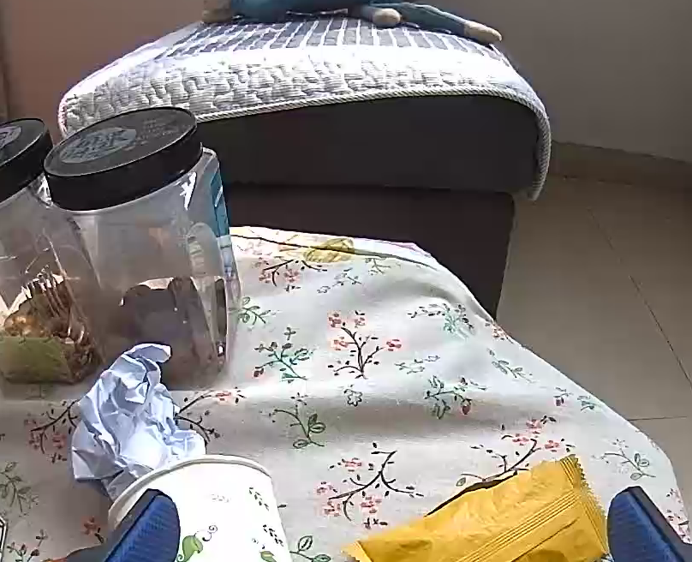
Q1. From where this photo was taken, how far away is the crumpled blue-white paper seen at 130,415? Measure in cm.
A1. 22.2 cm, roughly.

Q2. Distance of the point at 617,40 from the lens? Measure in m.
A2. Looks like 0.995 m.

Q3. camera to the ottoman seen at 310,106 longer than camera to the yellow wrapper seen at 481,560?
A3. yes

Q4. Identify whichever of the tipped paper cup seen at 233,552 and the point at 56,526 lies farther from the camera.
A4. The point at 56,526 is deeper.

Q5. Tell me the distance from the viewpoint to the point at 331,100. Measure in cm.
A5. It's 50.4 cm away.

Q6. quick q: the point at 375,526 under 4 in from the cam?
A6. no

